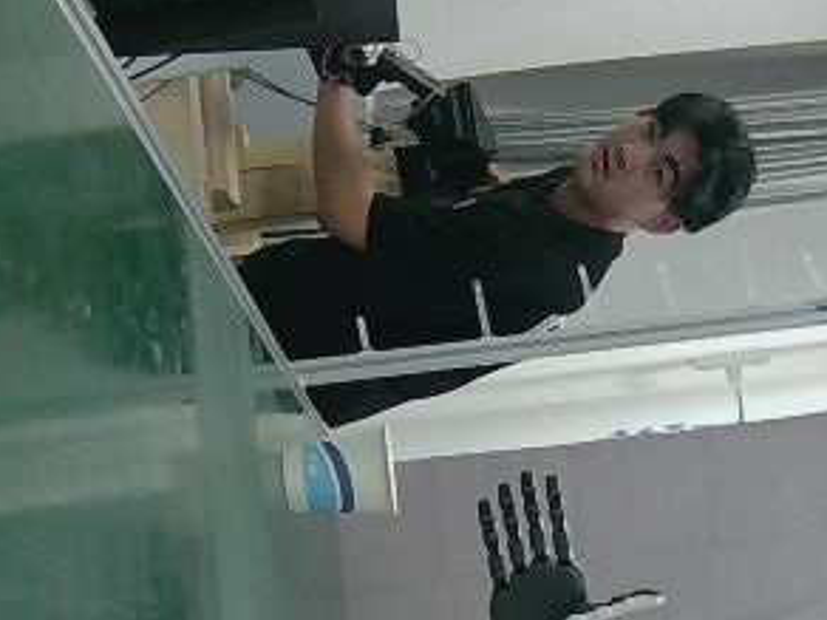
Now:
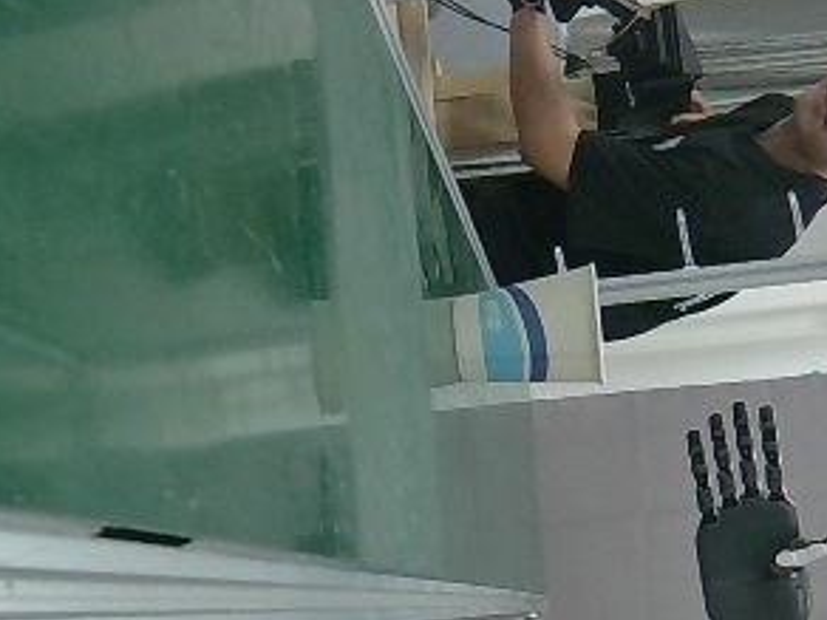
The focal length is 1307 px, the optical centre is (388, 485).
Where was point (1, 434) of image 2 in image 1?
out of view
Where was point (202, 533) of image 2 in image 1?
out of view
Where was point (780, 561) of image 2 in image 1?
out of view
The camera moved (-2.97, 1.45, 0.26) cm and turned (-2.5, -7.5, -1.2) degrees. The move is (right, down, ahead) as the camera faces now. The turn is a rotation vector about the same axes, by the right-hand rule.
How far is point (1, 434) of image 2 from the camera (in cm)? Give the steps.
Match in image 1: out of view, so can't triangulate
Depth by eye ≈ 18.6 cm
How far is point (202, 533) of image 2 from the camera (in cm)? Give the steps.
Match in image 1: out of view, so can't triangulate
Depth by eye ≈ 26.8 cm
